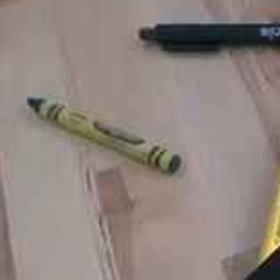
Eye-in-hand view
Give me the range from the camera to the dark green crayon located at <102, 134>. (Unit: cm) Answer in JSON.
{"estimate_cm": 29.2}
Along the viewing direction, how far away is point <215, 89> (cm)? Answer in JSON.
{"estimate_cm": 29.0}
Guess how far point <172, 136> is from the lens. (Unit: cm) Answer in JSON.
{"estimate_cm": 28.5}
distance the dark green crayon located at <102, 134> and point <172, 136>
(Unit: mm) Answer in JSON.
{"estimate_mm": 33}
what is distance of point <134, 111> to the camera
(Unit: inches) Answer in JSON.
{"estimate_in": 11.8}
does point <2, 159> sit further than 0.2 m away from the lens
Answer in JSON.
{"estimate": true}
